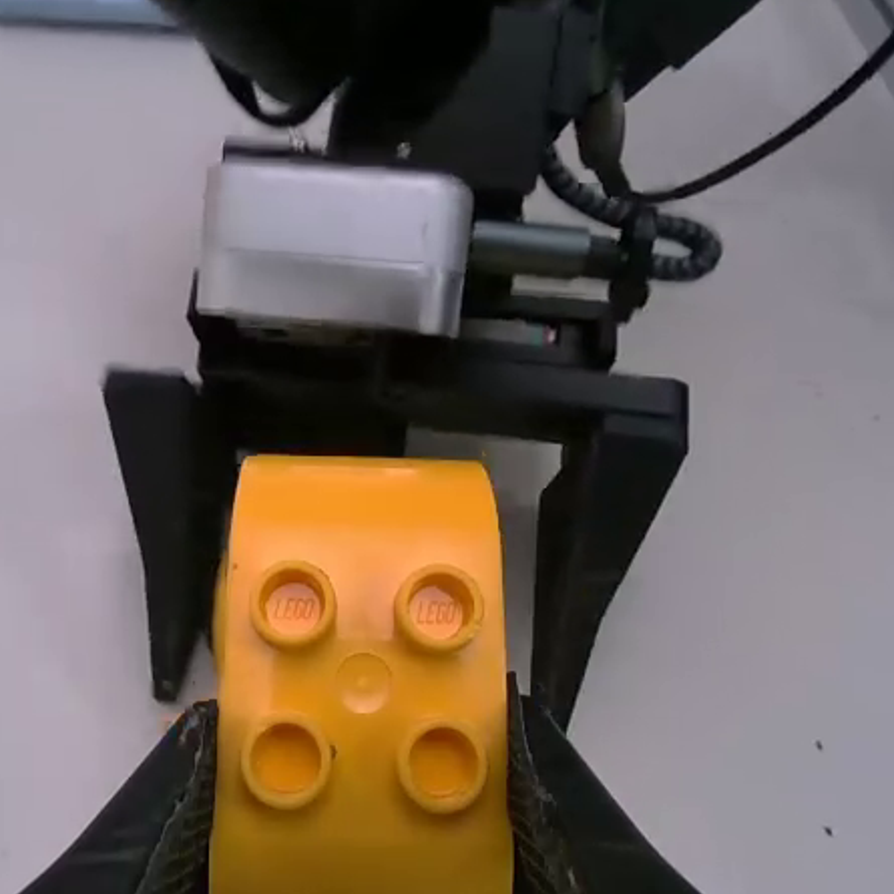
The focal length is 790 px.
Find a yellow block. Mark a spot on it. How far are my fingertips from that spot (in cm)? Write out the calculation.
Where the fingertips would meet: at (342, 748), depth: about 9.5 cm
Yellow block: at (358, 611), depth: about 8.8 cm
Ahead = object depth - fingertip depth = 8.8 - 9.5 = -0.7 cm
Right of the fingertips: about 0.2 cm
Down from the fingertips: about -1.8 cm
Distance = sqrt(ahead^2 + right^2 + down^2) = sqrt((-0.7)^2 + 0.2^2 + (-1.8)^2) = 1.9 cm
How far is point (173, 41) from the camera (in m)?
0.40
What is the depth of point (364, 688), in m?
0.09
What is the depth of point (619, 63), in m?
0.20
